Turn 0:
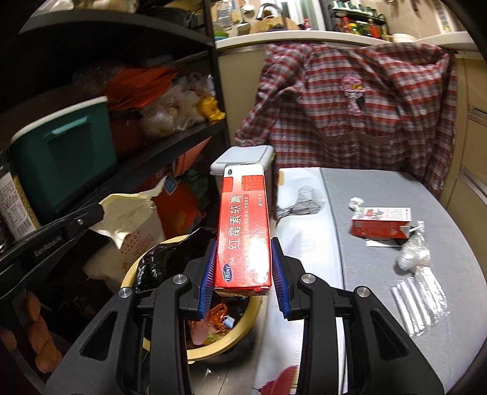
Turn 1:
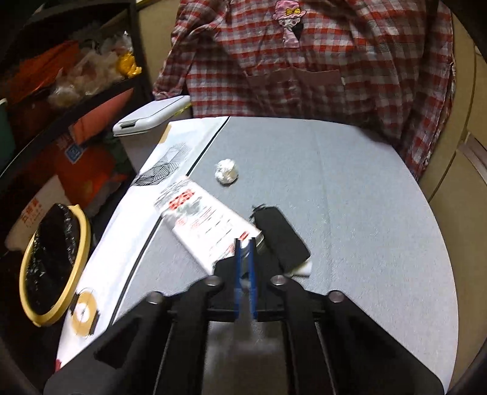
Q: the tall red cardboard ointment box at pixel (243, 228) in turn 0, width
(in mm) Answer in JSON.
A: {"estimate_mm": 33}
